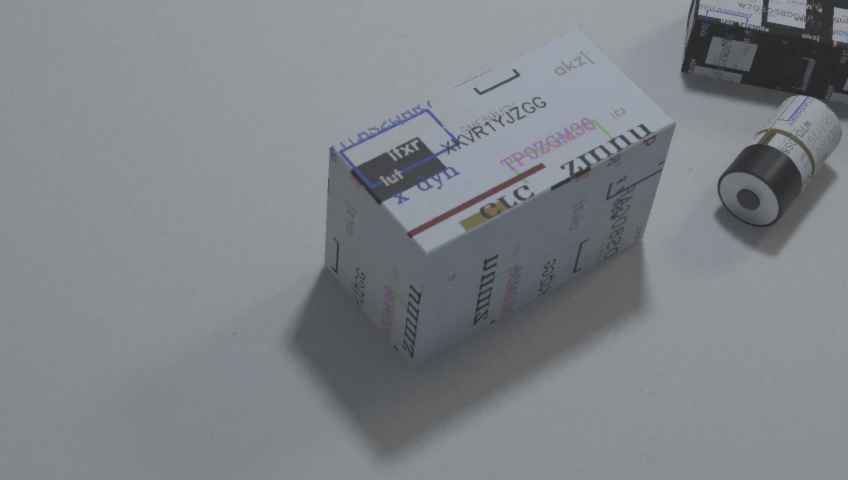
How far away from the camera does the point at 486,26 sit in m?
0.81

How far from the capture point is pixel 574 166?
2.144 ft

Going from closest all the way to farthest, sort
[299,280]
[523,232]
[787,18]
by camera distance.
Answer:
[523,232] → [299,280] → [787,18]

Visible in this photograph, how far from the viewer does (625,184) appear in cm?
68.5

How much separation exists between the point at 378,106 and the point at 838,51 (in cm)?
22.4

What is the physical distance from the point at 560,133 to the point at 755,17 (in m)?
0.17

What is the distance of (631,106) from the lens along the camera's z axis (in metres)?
0.68

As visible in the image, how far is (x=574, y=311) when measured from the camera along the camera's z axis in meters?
0.71

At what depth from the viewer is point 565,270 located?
70.7cm

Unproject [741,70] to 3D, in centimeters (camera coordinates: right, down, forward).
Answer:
(15.7, -8.4, 79.6)

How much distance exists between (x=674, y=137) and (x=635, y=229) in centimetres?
7.5

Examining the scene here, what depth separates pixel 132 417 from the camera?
2.150 feet

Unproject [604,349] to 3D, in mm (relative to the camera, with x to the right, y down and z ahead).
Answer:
(78, 47, 695)

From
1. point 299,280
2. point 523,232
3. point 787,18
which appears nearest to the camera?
point 523,232

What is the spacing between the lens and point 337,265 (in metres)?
0.70

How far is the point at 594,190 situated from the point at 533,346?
2.93 inches

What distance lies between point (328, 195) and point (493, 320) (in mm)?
91

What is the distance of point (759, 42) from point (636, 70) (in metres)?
0.06

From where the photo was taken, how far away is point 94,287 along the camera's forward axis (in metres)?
0.69

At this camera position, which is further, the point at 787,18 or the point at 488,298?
the point at 787,18

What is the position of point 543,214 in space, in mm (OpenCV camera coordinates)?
(49, -10, 657)
